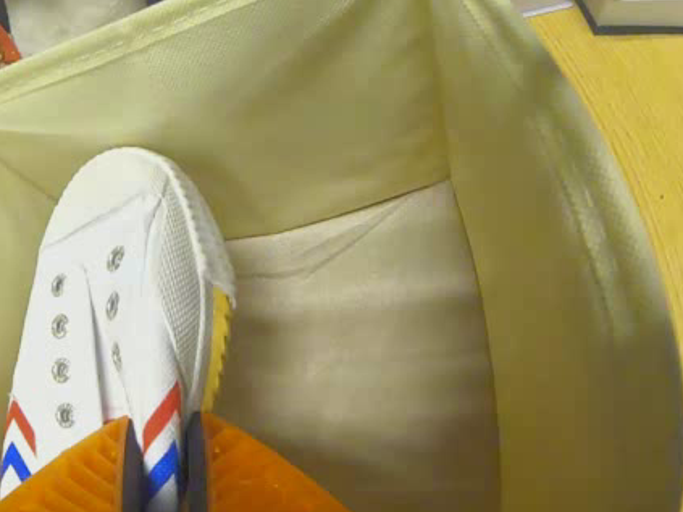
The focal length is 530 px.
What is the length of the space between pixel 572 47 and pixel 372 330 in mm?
239

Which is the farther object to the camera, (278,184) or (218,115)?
(278,184)

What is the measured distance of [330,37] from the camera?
0.16 m

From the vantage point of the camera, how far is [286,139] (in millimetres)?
211

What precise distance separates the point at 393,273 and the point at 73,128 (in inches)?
6.65

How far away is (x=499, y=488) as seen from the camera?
0.22 m

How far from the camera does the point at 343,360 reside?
261 mm

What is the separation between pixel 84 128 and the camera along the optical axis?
0.18 m

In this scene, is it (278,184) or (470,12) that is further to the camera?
(278,184)

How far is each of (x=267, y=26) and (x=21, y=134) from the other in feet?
0.35

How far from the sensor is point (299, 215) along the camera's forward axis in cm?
27.3

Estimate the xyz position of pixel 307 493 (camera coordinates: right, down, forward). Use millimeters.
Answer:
(-3, 58, 104)

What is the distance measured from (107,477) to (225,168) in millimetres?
157

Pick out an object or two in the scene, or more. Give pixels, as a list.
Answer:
- cream fabric storage box (553, 259)
- white canvas shoe (118, 307)

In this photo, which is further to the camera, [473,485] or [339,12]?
[473,485]

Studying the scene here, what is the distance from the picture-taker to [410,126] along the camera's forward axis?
219 mm

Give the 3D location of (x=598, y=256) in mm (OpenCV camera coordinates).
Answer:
(56, 1, 104)

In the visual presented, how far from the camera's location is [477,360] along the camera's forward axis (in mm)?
245
